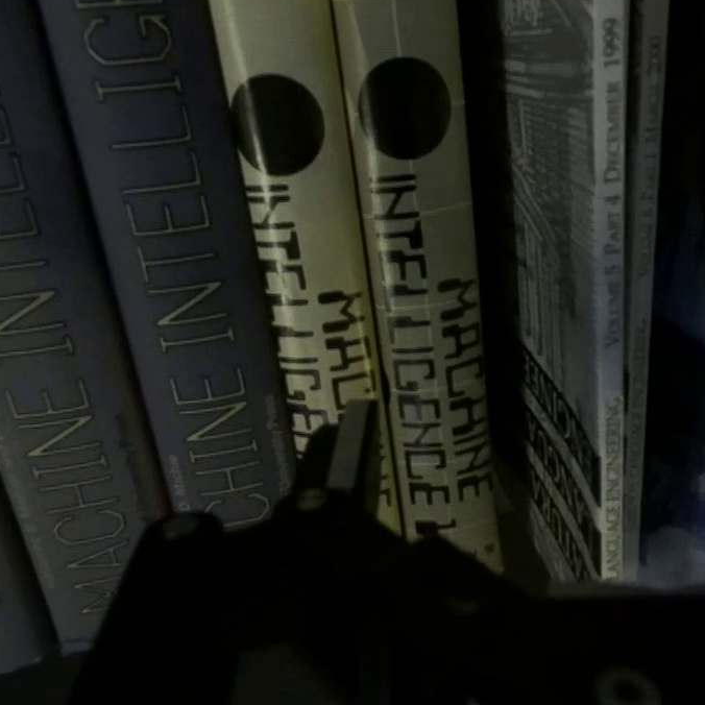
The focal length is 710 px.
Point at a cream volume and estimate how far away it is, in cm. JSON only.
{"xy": [419, 225], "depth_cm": 18.2}
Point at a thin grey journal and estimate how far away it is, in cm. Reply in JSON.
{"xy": [647, 254], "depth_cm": 18.2}
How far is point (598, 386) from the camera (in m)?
0.152
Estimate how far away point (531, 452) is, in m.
0.229
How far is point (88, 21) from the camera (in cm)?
15.4
